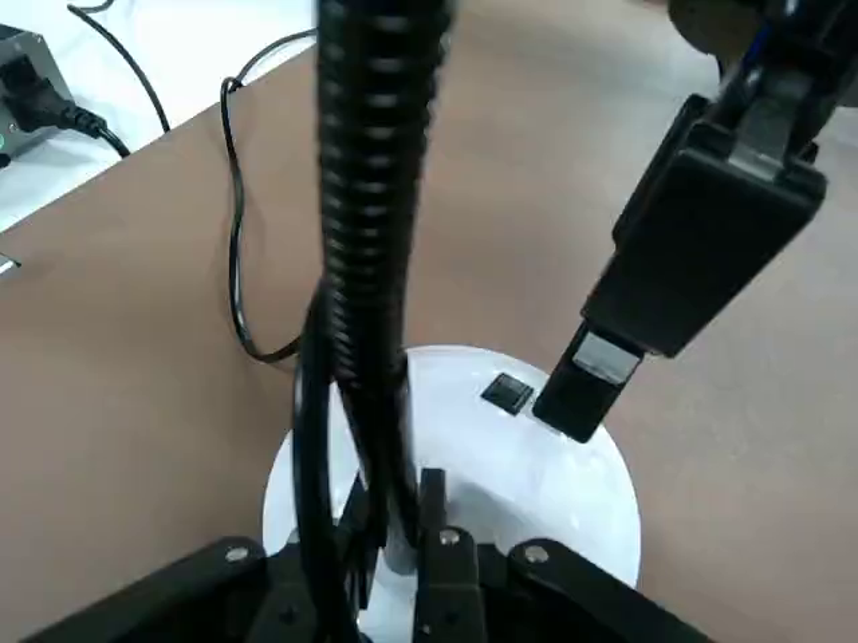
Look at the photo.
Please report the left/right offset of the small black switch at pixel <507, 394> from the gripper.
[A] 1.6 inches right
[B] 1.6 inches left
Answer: [A] 1.6 inches right
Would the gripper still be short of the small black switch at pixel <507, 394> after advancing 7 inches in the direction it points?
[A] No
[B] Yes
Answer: [A] No
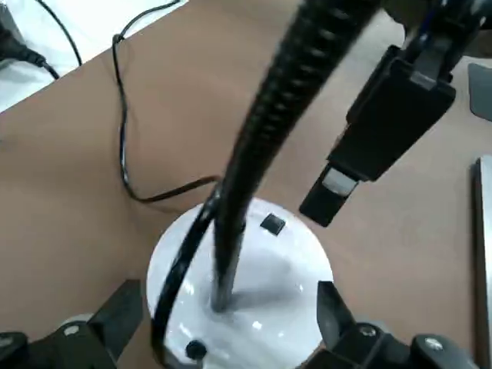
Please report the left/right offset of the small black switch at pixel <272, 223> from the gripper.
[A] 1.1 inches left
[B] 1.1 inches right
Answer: [B] 1.1 inches right
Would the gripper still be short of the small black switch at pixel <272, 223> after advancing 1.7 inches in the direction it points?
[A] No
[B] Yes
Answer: [B] Yes
